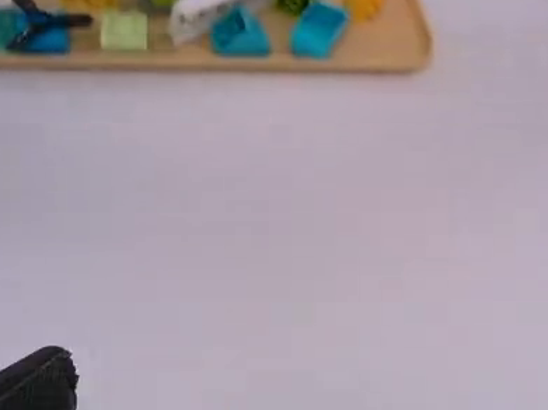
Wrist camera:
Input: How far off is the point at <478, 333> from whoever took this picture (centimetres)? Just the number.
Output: 33.7
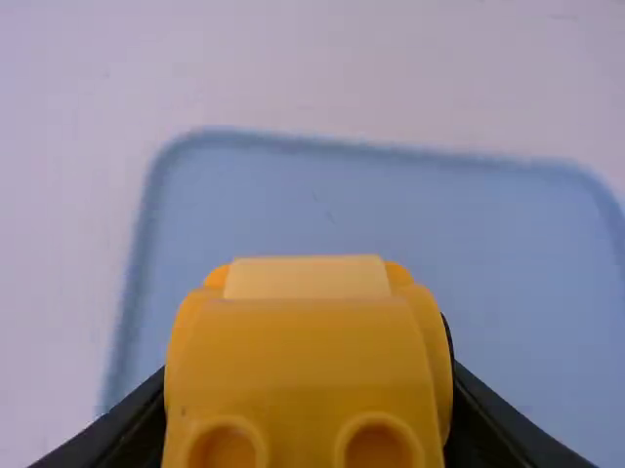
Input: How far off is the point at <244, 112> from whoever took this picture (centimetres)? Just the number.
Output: 22.5
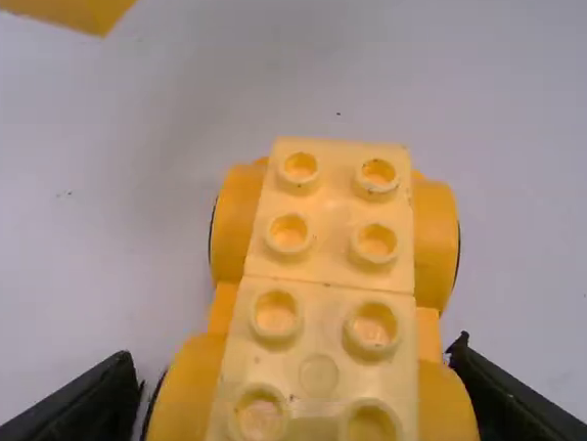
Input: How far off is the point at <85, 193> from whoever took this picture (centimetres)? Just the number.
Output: 13.5
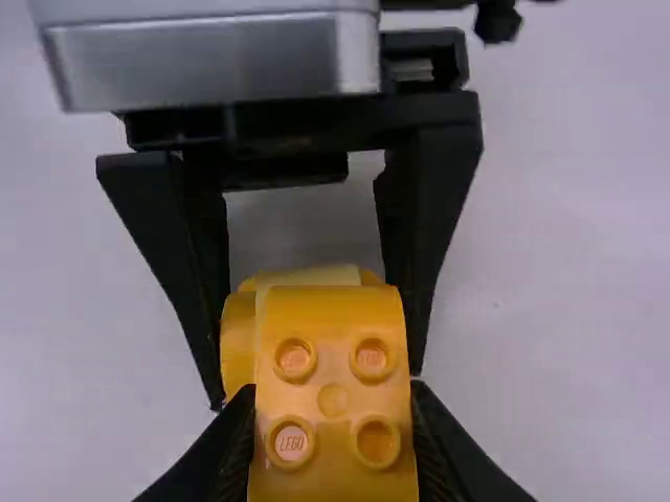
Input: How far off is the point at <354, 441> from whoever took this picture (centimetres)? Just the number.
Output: 7.6
